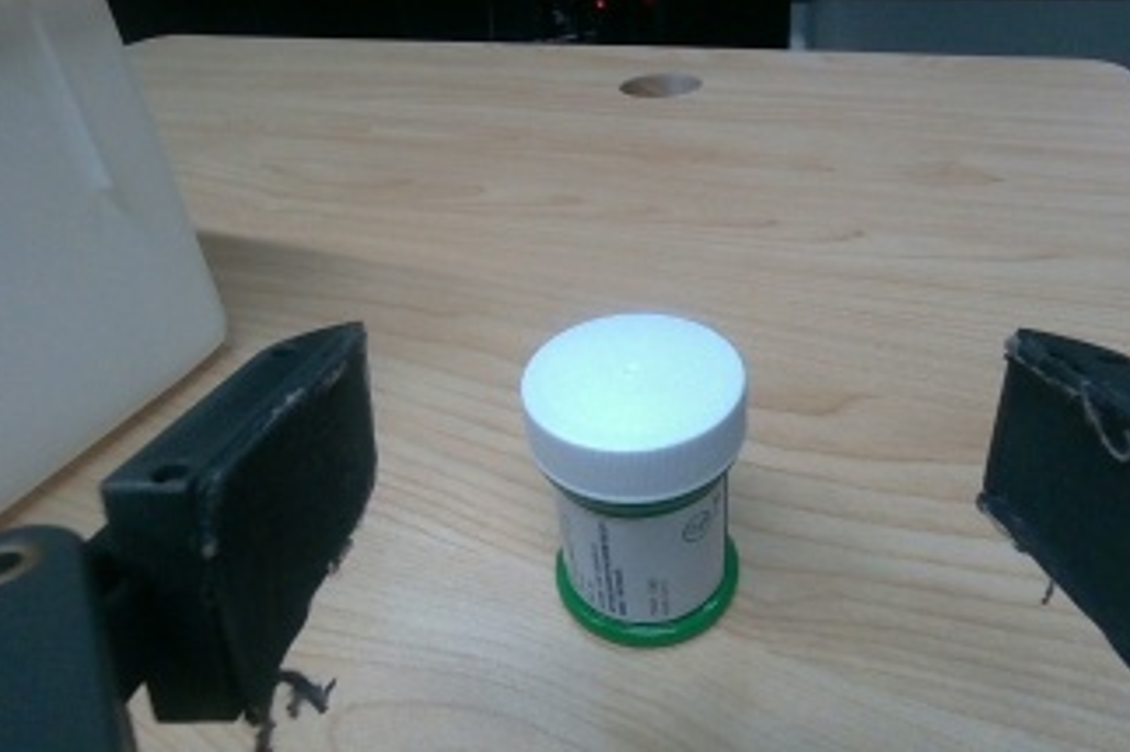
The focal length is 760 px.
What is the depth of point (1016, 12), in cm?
125.1
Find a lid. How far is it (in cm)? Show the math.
Location: (634, 379)
Endpoints: (526, 409), (743, 409)
Size in pixels = 743 - 526 = 217 px
Physical size: about 3.7 cm
Distance from the camera = focal length * physical size / size in pixels = 760 * 3.7 / 217 = 13.0 cm
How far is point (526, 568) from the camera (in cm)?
16.7
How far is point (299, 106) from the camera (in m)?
0.481
